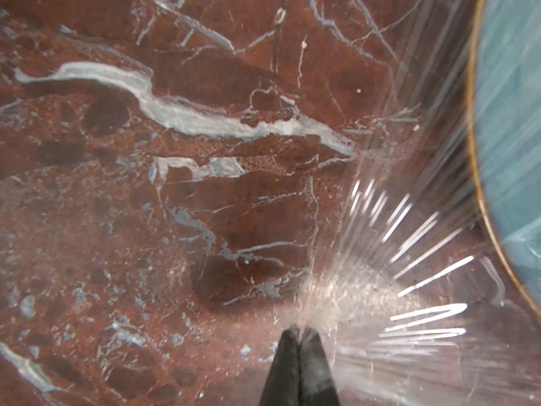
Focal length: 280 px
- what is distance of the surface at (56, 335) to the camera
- 13.1 cm
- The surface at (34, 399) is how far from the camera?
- 13.7 cm
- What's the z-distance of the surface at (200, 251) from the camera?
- 12.2 cm
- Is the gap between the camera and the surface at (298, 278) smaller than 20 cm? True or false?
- true
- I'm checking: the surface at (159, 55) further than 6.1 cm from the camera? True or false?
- true
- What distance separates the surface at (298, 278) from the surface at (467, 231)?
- 7.8 cm
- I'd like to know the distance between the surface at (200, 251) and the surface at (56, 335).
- 6.8 cm
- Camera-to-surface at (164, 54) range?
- 10.6 cm
